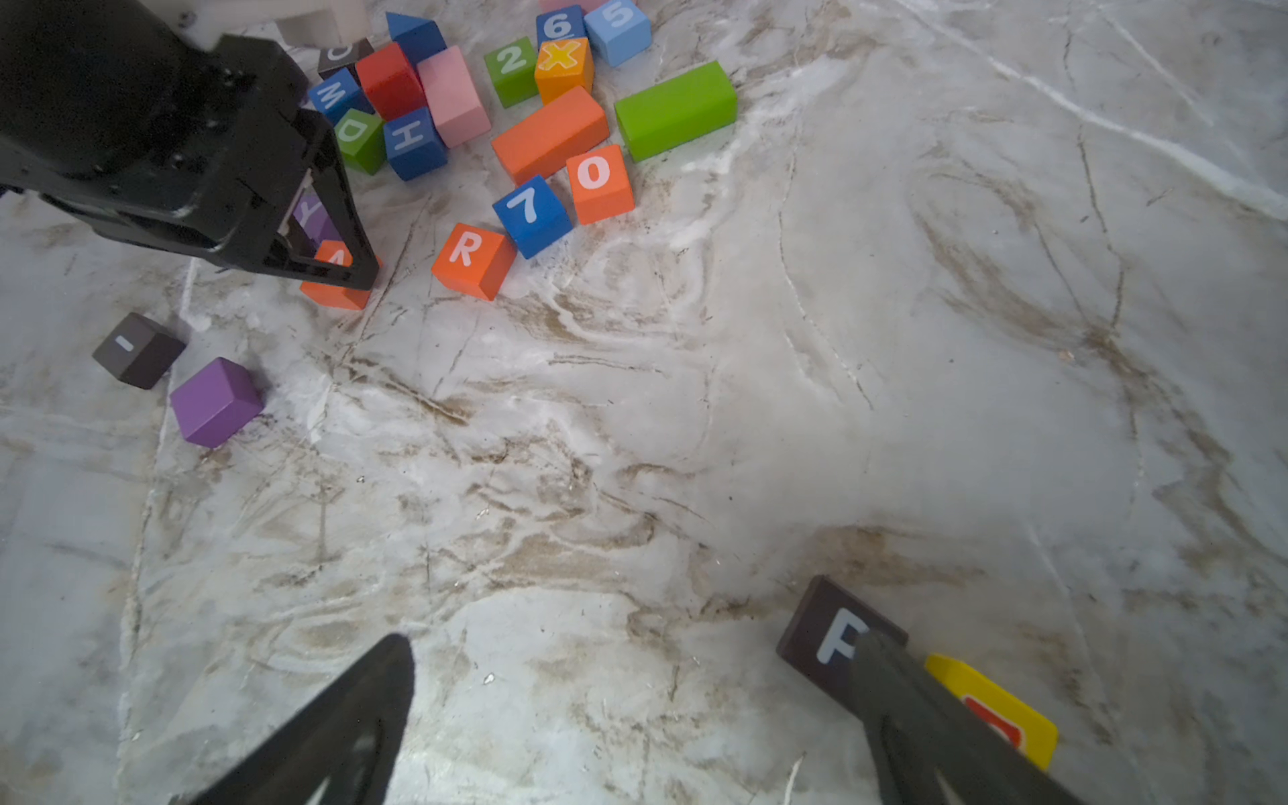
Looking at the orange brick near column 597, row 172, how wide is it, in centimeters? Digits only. 2.9
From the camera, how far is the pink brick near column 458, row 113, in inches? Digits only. 10.2
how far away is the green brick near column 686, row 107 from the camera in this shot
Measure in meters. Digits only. 0.233
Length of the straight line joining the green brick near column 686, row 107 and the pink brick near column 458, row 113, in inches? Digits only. 5.2
